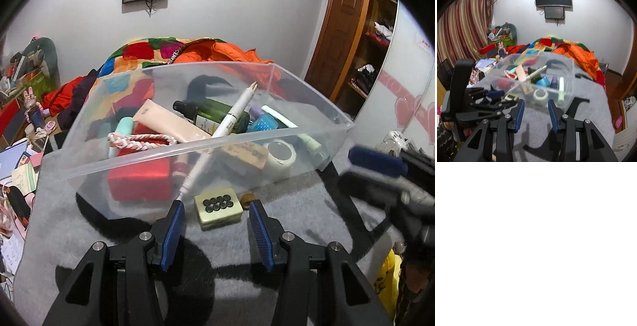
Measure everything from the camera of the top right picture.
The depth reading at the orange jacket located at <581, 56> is 40.9 centimeters.
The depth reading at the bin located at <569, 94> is 12.8 centimeters.
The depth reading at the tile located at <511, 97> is 20.8 centimeters.
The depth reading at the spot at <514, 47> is 122.2 centimeters.
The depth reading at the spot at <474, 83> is 68.3 centimeters.
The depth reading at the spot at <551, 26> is 131.8 centimeters.
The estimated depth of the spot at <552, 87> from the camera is 20.9 centimeters.
